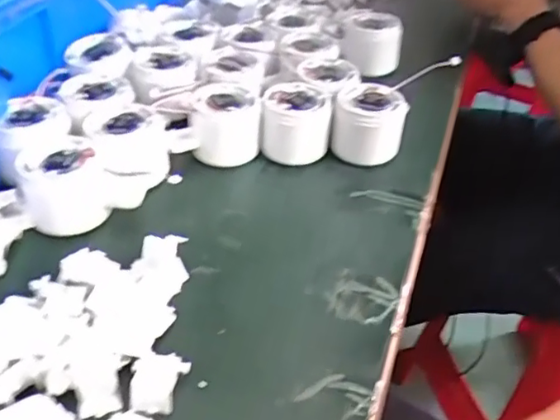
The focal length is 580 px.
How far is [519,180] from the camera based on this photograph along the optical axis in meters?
0.98

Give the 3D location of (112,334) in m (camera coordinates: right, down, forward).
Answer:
(-0.098, 0.073, 0.341)

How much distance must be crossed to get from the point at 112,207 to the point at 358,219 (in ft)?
0.63

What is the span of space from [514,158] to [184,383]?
797mm

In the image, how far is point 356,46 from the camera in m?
0.67

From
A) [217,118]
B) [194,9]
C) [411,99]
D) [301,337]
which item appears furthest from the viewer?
[194,9]

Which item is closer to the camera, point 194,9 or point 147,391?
point 147,391

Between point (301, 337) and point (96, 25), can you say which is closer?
point (301, 337)

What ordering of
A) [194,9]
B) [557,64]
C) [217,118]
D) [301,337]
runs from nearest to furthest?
[301,337]
[217,118]
[194,9]
[557,64]

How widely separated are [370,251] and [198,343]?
0.576 feet

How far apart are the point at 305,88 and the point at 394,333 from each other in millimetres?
236

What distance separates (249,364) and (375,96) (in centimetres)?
26.9

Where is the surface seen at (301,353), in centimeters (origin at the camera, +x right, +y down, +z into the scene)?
(1.3, 8.6, 34.9)

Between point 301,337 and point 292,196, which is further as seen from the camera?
point 292,196

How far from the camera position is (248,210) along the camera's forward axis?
455 millimetres

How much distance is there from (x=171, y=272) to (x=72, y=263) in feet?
0.21

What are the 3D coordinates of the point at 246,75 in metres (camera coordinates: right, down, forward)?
(-0.030, -0.121, 0.522)

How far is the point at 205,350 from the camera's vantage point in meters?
0.34

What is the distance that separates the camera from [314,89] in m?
0.50

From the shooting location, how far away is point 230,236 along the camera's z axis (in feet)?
1.41

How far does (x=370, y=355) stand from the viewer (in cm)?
35.2

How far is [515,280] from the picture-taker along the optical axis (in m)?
0.97

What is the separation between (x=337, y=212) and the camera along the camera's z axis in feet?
1.56
